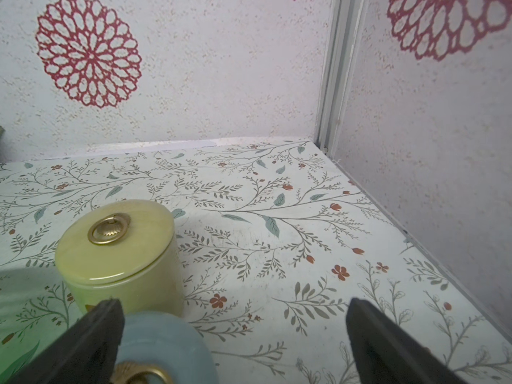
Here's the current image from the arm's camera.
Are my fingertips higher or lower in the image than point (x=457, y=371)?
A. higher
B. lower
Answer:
A.
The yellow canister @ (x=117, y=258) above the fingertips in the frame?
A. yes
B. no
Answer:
A.
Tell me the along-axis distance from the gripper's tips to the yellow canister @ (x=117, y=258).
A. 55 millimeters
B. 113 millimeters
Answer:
A.
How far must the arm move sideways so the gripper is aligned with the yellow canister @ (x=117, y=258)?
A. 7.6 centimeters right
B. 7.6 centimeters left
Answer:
B.
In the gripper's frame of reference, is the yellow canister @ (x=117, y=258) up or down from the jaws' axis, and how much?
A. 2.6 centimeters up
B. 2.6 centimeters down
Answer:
B.
